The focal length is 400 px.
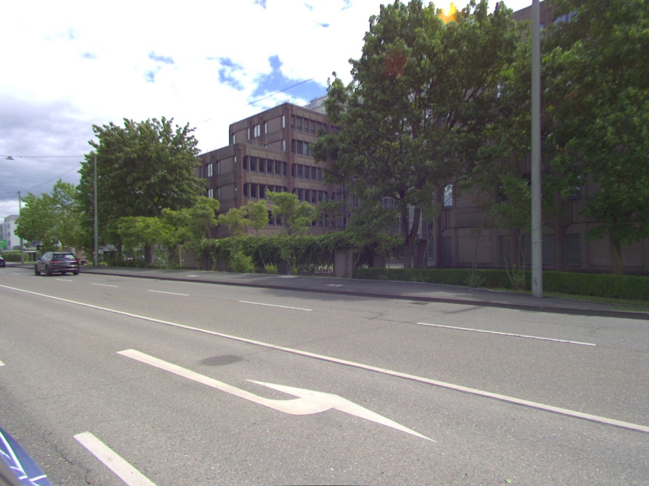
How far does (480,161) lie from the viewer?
15.3 meters

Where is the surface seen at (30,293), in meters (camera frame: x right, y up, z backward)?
(-11.35, -1.91, -15.69)

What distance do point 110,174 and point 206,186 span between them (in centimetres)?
929

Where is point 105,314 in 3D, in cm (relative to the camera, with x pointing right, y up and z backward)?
(-536, -170, -995)

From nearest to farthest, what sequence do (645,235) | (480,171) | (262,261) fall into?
(645,235) < (480,171) < (262,261)

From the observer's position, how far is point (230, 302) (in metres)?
12.1

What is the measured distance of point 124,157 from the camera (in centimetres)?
3652

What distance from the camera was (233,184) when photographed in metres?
45.8

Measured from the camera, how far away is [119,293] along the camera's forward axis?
15.9m

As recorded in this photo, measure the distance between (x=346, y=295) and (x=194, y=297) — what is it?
521 centimetres

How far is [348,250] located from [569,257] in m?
12.5

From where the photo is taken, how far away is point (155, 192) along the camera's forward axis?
36.6 meters

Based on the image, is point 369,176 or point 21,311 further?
point 369,176

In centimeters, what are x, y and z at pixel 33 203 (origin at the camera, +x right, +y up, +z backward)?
(-3522, 469, -4908)

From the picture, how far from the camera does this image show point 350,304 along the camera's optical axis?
11.4 metres

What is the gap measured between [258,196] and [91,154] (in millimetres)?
19052

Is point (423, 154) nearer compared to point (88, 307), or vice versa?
point (88, 307)

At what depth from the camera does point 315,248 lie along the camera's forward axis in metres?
22.4

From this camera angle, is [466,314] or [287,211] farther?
[287,211]

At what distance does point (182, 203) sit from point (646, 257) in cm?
3662

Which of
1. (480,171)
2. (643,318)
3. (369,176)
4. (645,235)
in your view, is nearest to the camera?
(643,318)

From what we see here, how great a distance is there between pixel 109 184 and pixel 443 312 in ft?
122

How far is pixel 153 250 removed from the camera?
33.0m
